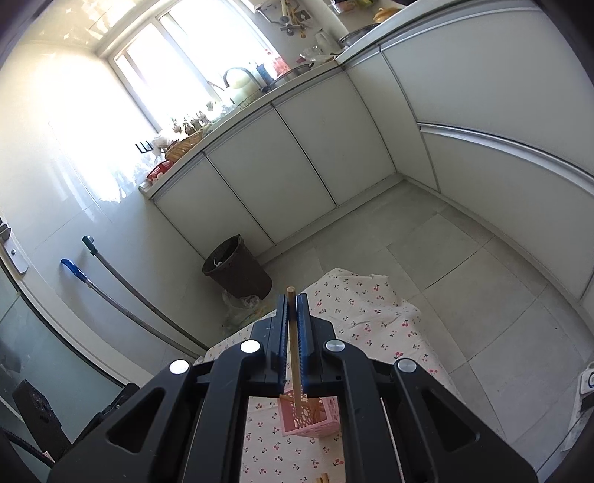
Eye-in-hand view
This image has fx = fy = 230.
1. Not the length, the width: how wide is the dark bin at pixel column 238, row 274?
The dark bin at pixel column 238, row 274: about 20.8 centimetres.
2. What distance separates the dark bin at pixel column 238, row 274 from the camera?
It's about 102.5 centimetres away.
